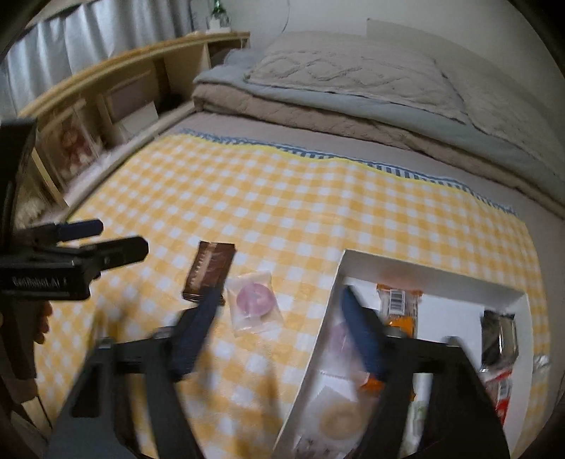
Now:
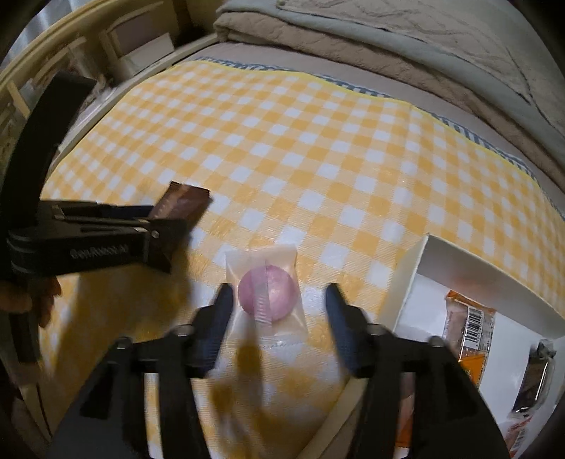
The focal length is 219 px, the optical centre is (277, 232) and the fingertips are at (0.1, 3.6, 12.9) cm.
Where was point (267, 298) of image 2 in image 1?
[255, 303]
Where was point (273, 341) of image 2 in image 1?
[262, 328]
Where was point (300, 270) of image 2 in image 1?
[274, 285]
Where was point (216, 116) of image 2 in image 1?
[206, 186]
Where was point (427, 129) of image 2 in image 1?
[360, 177]
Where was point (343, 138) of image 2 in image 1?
[296, 198]
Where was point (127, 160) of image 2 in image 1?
[139, 219]
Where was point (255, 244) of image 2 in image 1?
[243, 272]
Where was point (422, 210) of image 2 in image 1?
[354, 237]
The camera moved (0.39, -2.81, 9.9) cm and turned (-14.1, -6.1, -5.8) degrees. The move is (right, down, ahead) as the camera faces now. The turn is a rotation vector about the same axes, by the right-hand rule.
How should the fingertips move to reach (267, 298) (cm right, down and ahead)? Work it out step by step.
Same point in image 1: (255, 303)
Lens distortion: small
Without the rotation = (255, 303) rotated by (14.1, 6.1, 5.8) degrees = (275, 245)
Parallax in y = 245 - 298 = -53 px
Pixels from centre = 245 - 232 = 13 px
Depth = (focal length · move down - pixels from centre · move ahead) / parallax = (219 · (-2.81) - 13 · 9.9) / (-53) = (-615.39 - 128.7) / (-53) = -744.09 / (-53) = 14.0 cm
Right of the camera ≈ -0.7 cm
Down from the camera ≈ 4.4 cm
Offset = (right, down, depth) - fingertips = (-0.7, 4.4, 14.0) - (0.1, 3.6, 12.9) = (-0.8, 0.8, 1.1) cm
Between the fingers? maybe
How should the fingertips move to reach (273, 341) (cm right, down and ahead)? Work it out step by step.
Same point in image 1: (262, 328)
Lens distortion: small
Without the rotation = (262, 328) rotated by (14.1, 6.1, 5.8) degrees = (279, 268)
Parallax in y = 268 - 341 = -73 px
Pixels from centre = 268 - 232 = 36 px
Depth = (focal length · move down - pixels from centre · move ahead) / parallax = (219 · (-2.81) - 36 · 9.9) / (-73) = (-615.39 - 356.4) / (-73) = -971.79 / (-73) = 13.3 cm
Right of the camera ≈ -0.3 cm
Down from the camera ≈ 7.3 cm
Offset = (right, down, depth) - fingertips = (-0.3, 7.3, 13.3) - (0.1, 3.6, 12.9) = (-0.4, 3.7, 0.4) cm
Between the fingers? no
